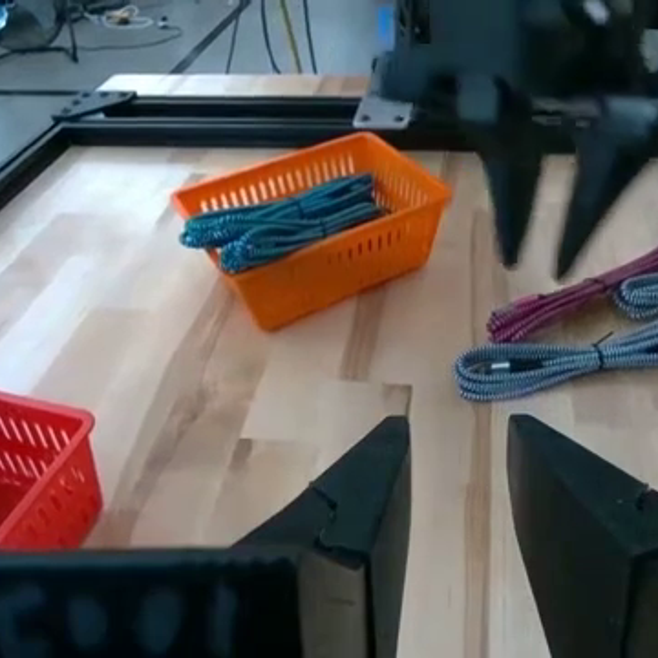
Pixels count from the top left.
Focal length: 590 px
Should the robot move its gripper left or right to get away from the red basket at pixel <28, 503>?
Right.
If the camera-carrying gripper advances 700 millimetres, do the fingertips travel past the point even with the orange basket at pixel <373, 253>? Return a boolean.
True
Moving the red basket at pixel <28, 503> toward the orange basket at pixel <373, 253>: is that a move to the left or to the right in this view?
Right.
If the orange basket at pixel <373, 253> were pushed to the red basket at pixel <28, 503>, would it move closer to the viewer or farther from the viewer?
Closer.
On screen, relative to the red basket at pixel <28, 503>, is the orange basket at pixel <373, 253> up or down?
Up.
